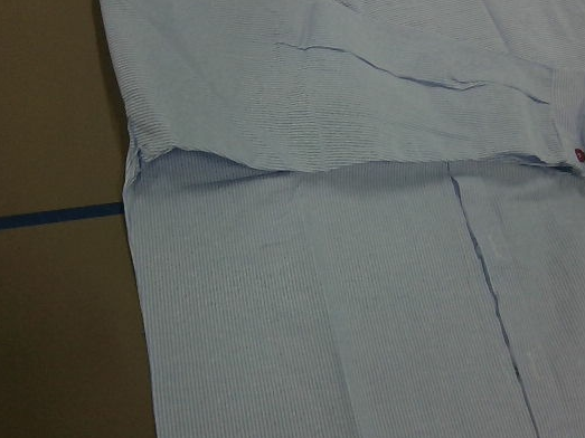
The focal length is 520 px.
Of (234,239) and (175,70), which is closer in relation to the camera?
(234,239)

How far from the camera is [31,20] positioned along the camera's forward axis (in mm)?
432

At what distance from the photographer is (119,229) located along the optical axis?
0.380 m

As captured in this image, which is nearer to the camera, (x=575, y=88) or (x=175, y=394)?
(x=175, y=394)

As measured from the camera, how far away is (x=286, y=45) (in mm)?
465

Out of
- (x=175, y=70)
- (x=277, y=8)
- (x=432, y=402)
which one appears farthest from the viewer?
(x=277, y=8)

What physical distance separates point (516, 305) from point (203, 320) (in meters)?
0.241

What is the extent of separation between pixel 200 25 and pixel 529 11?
1.097 feet

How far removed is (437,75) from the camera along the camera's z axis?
47.6 centimetres

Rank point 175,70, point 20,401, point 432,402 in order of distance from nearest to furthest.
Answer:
1. point 20,401
2. point 432,402
3. point 175,70

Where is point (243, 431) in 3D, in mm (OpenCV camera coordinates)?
(-33, 140, 346)

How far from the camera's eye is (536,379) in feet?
1.285

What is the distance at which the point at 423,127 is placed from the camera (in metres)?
0.446

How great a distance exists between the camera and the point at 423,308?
15.57 inches

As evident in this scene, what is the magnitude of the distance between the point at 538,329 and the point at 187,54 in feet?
1.190

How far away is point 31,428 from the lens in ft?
1.072

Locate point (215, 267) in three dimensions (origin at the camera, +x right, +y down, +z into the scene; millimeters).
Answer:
(-56, 35, 378)

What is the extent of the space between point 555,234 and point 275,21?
306mm

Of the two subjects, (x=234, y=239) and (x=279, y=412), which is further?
(x=234, y=239)

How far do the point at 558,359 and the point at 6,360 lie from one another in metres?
0.394

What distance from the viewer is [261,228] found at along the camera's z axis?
15.51 inches

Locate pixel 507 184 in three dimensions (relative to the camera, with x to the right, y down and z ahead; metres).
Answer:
(0.183, -0.029, 0.448)

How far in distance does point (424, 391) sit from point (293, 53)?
0.300m
